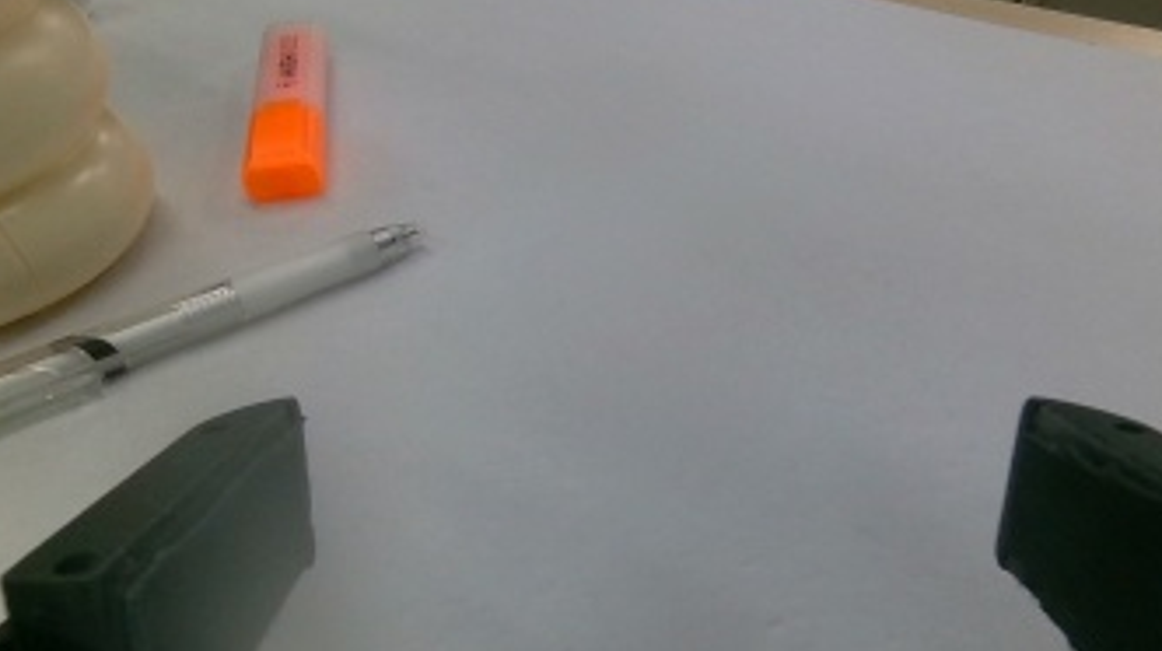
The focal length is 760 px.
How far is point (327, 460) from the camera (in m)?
0.16
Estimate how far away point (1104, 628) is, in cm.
7.7
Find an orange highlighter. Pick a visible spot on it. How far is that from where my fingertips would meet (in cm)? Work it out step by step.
Where the fingertips would meet: pixel (643, 421), depth ≈ 11.2 cm
Orange highlighter: pixel (281, 148), depth ≈ 23.7 cm
Forward = object depth − fingertip depth = 23.7 − 11.2 = 12.5 cm
Right of the fingertips ≈ -10.3 cm
Down from the fingertips ≈ -7.8 cm
Distance = √(forward² + right² + down²) = √(12.5² + (-10.3)² + (-7.8)²) = 18.0 cm
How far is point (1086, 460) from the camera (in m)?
0.08
